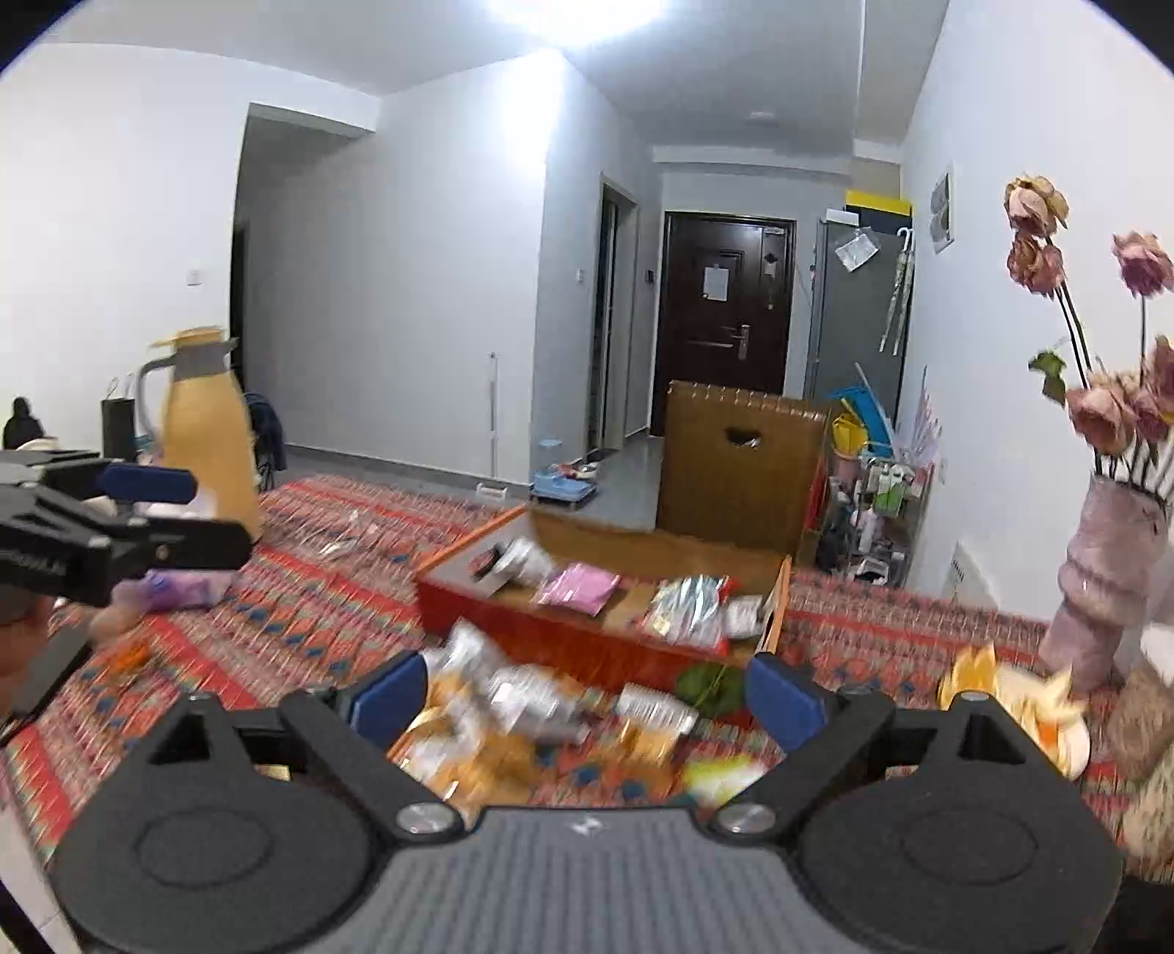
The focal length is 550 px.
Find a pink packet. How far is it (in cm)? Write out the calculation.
Location: (585, 588)
Opposite edges: (547, 581), (611, 594)
Span in pixels = sqrt((611 - 547)^2 + (594 - 581)^2) = 65 px
True span ≈ 7.0 cm
Depth = focal length * true span / span in pixels = 550 * 7.0 / 65 = 59.2 cm
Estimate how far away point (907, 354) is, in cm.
241.3
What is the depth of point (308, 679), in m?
0.420
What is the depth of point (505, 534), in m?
0.618
